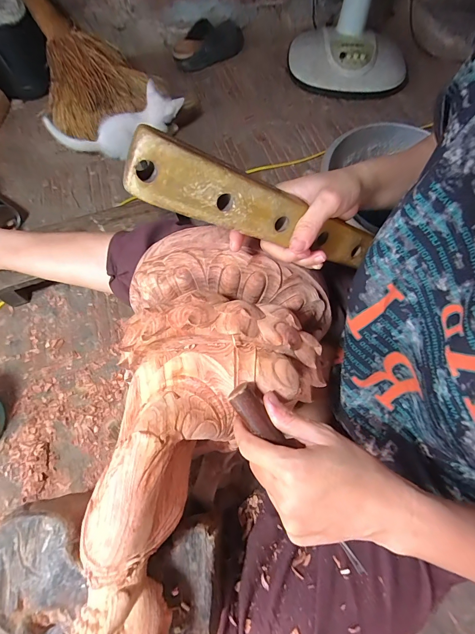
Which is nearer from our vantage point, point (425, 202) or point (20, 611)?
point (425, 202)

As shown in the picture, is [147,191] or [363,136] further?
[363,136]

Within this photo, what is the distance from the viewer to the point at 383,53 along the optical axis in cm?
83.1

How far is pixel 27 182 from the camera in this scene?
65.3 cm

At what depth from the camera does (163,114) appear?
0.67m

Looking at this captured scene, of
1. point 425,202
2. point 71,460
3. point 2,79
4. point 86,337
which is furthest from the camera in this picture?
point 2,79

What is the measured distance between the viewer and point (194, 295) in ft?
0.93

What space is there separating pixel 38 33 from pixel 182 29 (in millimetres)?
374

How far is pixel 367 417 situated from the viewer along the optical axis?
0.34 meters

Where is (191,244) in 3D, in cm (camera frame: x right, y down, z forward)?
(-4.7, -7.5, 31.8)

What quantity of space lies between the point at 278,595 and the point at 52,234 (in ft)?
1.79

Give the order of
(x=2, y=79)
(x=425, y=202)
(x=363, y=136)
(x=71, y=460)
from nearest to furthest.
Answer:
(x=425, y=202) → (x=71, y=460) → (x=363, y=136) → (x=2, y=79)

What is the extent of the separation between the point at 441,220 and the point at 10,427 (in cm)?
59.7

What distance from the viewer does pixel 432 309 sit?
26.1 centimetres

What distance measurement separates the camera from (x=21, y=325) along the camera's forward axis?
53.8 centimetres

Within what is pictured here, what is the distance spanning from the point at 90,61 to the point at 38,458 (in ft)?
2.58

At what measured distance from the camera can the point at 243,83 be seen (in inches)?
33.84

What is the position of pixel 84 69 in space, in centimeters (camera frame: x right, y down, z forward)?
(-33.0, -53.1, 66.7)

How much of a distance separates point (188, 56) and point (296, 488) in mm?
1019

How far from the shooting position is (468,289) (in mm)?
228

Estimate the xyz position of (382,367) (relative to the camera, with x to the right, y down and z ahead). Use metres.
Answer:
(0.149, 0.052, 0.320)

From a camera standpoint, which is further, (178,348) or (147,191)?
(178,348)

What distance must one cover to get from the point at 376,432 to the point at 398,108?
889mm
